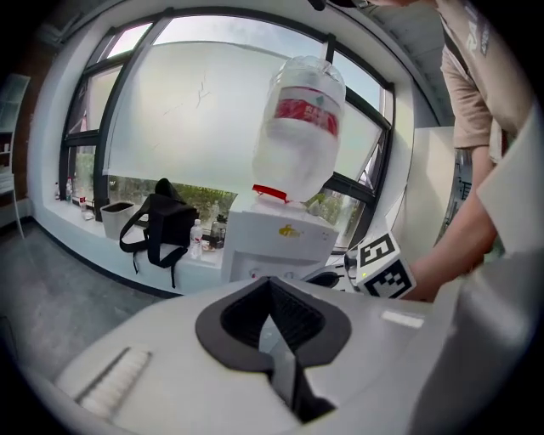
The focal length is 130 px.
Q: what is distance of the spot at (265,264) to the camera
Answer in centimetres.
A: That's 33.1cm.
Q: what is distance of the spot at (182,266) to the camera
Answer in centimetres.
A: That's 64.3cm.
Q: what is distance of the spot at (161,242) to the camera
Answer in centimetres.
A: That's 69.7cm.
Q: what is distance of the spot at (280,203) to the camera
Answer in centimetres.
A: That's 35.9cm.
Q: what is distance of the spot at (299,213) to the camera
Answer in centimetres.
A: That's 36.1cm.
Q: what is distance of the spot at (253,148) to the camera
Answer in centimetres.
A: That's 86.4cm.
